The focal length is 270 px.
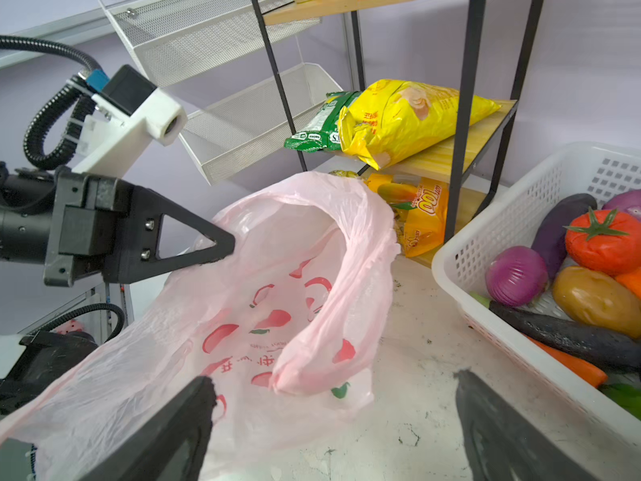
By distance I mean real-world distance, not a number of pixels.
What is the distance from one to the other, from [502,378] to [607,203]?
0.924 feet

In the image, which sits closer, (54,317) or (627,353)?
(627,353)

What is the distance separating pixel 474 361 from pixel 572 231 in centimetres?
20.3

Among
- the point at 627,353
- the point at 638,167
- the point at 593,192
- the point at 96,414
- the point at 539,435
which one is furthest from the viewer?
the point at 593,192

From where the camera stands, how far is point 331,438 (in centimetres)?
32.4

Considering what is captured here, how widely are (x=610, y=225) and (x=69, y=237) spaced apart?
520 millimetres

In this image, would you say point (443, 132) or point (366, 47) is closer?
point (443, 132)

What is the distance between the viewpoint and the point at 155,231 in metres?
0.209

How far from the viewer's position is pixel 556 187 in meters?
0.409

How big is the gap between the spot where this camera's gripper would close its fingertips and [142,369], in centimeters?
16.8

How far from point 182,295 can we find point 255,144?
0.353 m

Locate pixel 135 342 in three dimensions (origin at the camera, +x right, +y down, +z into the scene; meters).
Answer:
(-0.131, 0.067, 0.199)

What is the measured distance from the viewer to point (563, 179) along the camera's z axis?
1.345 ft

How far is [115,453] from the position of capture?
0.065 metres

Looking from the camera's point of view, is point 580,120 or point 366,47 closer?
point 580,120

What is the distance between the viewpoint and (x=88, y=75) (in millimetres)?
197

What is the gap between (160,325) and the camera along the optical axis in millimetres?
211

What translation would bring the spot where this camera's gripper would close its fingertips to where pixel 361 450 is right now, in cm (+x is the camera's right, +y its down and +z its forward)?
(4.4, 17.4, 21.4)

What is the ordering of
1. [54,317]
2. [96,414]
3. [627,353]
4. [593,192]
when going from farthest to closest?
[54,317] > [593,192] > [627,353] > [96,414]

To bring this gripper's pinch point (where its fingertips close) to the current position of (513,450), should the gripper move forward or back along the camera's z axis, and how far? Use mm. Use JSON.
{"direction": "back", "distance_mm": 31}

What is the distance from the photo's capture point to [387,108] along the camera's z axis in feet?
1.078

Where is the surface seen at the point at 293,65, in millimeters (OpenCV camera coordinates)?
(-61, -377, 613)

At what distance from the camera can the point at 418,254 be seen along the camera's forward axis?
44.6cm

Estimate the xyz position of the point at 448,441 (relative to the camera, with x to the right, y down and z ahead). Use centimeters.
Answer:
(14.0, 20.4, 29.4)

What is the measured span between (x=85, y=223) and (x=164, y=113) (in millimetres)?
90

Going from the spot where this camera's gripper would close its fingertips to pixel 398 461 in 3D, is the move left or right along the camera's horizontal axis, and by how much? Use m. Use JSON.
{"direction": "right", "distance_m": 0.082}

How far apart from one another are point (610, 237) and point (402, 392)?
0.300 meters
